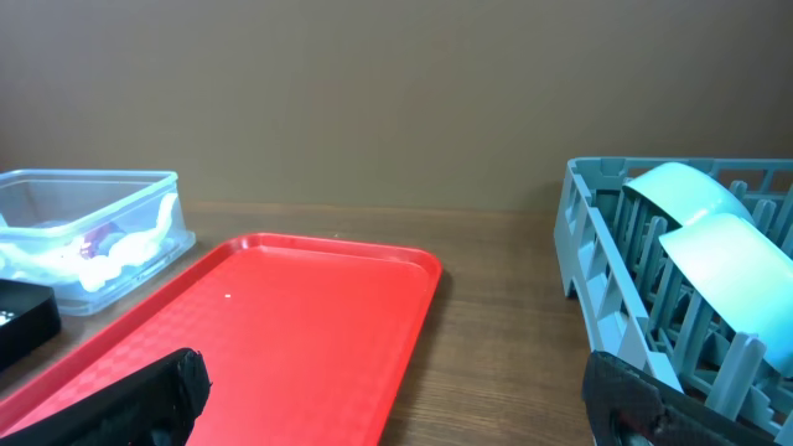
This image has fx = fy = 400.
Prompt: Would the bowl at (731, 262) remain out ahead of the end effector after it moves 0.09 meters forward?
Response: Yep.

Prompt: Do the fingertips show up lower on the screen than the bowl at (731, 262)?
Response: Yep.

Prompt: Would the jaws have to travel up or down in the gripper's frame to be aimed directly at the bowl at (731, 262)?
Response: Down.

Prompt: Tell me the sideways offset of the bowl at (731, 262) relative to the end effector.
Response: Right by 0.216 meters.

